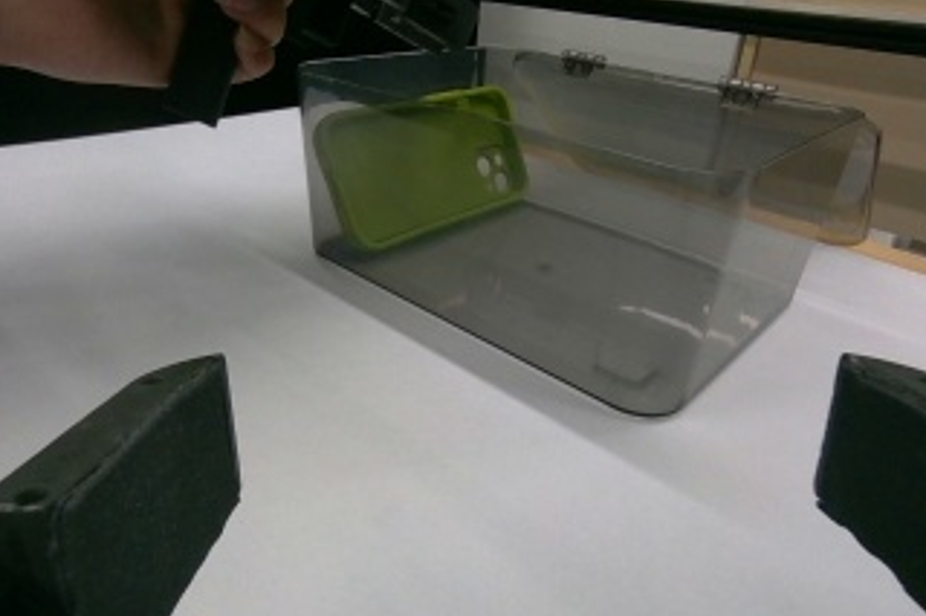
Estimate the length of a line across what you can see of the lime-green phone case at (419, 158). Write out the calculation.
Physical size ≈ 5.5 cm
Edges: (403, 102), (440, 230)
Apparent size = √((440 − 403)² + (230 − 102)²) = 133 px
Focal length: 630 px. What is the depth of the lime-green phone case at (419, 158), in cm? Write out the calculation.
Depth = focal length × physical size ÷ apparent size = 630 × 5.5 ÷ 133 = 26.1 cm
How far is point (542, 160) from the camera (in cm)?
22.7
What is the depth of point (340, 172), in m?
0.309
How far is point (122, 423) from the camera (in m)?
0.069
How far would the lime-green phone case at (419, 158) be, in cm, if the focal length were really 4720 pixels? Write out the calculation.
Depth = focal length × physical size ÷ apparent size = 4720 × 5.5 ÷ 133 = 195.2 cm
